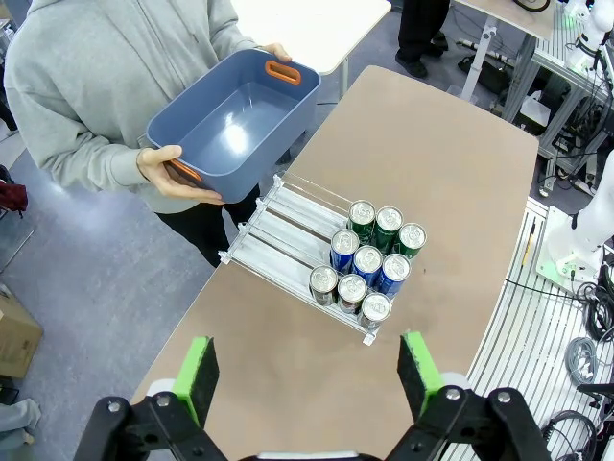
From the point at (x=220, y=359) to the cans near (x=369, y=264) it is 14.6 in.
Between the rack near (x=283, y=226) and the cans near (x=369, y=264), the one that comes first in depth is the cans.
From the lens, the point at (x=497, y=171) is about 32.7 in away.
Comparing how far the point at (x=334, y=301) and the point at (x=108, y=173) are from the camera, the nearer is the point at (x=108, y=173).
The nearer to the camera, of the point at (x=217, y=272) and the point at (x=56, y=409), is the point at (x=217, y=272).
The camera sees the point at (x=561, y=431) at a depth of 25.2 in.
